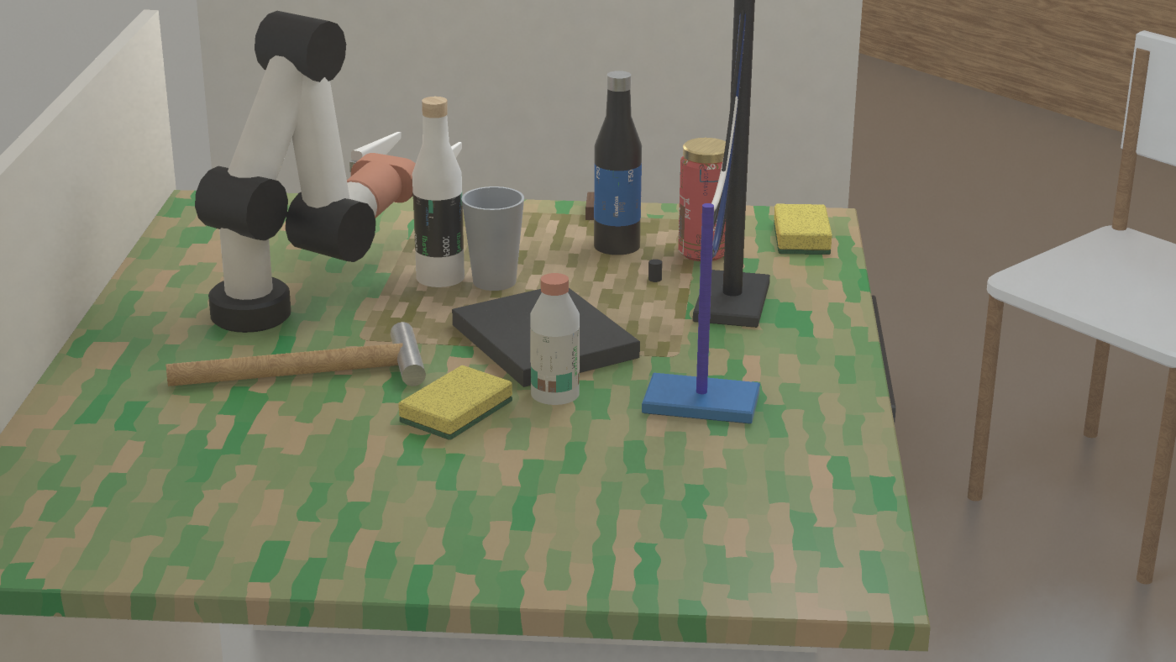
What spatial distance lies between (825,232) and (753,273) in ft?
0.463

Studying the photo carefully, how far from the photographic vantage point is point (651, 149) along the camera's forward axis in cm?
276.9

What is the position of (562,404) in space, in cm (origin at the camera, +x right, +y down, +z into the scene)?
(-2.8, 8.0, 202.2)

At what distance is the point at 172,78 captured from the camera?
231.79 inches

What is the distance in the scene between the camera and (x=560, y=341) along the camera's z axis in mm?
1988

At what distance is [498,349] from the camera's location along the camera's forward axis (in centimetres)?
209.3

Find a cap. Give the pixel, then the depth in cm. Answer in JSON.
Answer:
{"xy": [655, 270], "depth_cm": 230.4}

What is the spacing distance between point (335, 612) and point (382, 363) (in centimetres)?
45.7

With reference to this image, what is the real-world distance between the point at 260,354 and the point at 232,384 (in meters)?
0.077

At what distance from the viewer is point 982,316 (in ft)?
14.228

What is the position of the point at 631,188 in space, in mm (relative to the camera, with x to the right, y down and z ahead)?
(55, -180, 2351)

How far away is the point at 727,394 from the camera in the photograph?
201.2 centimetres

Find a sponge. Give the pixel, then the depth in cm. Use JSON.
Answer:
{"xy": [802, 229], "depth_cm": 239.1}

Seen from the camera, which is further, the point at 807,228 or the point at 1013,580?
the point at 1013,580

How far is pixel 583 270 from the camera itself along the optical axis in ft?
7.687

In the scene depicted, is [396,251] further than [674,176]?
No

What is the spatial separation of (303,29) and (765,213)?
2.314 ft

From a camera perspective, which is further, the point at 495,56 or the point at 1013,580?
the point at 1013,580

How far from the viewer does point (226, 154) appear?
110.86 inches
